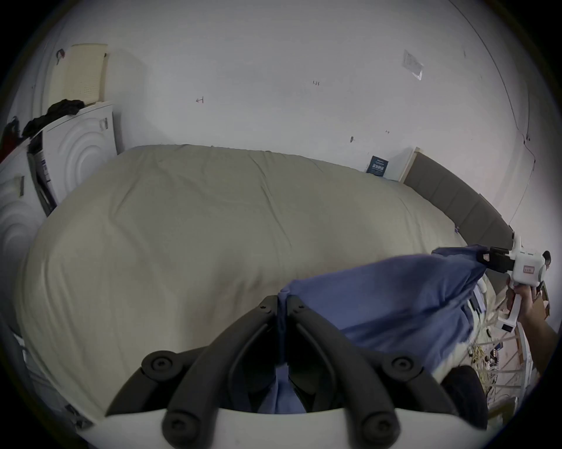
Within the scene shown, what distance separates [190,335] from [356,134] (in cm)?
127.3

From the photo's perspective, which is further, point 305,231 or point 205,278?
point 305,231

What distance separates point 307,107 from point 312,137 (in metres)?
0.201

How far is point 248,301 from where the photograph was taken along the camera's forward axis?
9.88 inches

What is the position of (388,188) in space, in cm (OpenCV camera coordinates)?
(66.7, -23.0, 87.8)

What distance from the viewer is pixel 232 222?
0.382 m

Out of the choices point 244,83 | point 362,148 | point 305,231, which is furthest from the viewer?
point 362,148

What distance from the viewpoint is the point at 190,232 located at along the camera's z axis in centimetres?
32.9

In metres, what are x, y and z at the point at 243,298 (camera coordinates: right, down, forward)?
(-0.062, 0.121, 0.252)

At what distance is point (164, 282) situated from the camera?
23.2 cm

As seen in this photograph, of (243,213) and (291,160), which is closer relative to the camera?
(243,213)

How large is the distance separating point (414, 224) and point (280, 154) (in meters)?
0.779

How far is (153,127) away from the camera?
75.0 cm

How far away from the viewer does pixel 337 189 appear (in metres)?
0.656

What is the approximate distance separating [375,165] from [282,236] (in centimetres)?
115.1

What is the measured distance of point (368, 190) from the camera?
0.746 metres

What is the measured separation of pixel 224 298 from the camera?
24.5 cm

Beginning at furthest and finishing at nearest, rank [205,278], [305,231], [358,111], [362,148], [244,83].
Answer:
[362,148] > [358,111] > [244,83] > [305,231] > [205,278]

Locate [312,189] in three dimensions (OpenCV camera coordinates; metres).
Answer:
(0.116, -0.135, 0.606)

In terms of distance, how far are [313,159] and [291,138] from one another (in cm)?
19.2

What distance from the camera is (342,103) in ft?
2.667

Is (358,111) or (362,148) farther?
(362,148)

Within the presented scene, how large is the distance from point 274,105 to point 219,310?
101.2 centimetres
